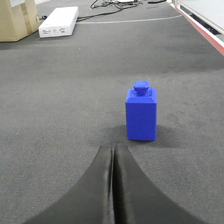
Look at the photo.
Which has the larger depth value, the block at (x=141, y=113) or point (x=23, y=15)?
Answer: point (x=23, y=15)
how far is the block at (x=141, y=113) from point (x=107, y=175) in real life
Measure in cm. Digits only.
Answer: 25.5
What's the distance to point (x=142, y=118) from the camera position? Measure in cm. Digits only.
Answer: 34.4
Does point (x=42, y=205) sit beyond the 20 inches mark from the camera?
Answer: no
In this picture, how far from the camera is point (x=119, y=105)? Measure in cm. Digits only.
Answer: 46.9
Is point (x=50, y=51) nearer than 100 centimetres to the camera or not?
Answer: yes
